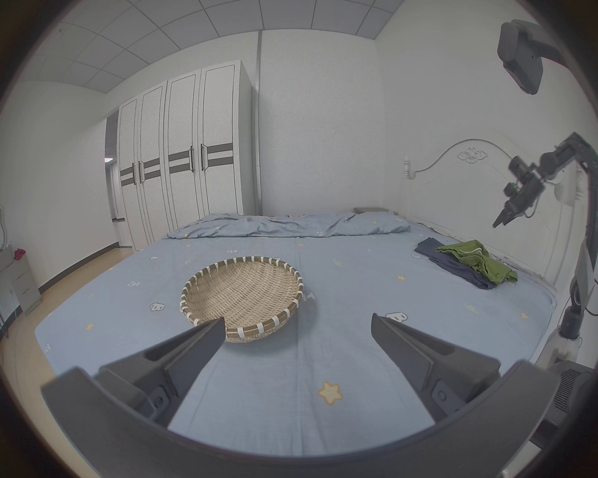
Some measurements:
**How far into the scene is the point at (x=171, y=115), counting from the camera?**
approximately 102.3 cm

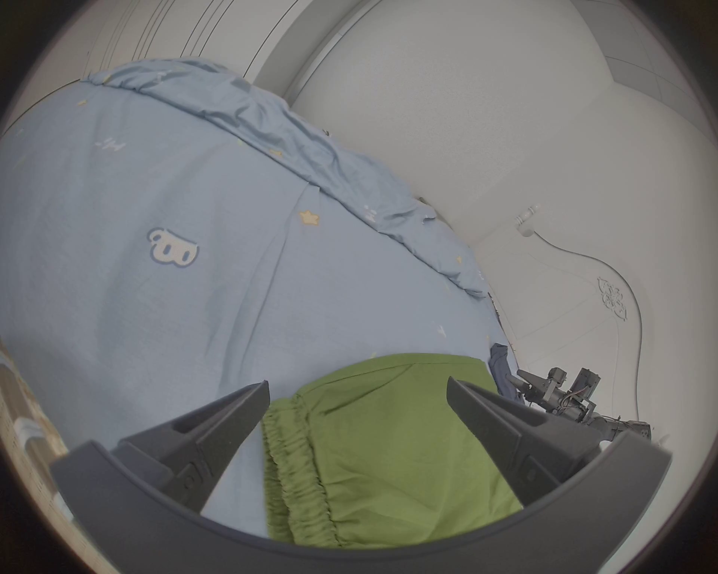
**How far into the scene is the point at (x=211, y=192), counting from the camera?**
approximately 17.9 cm

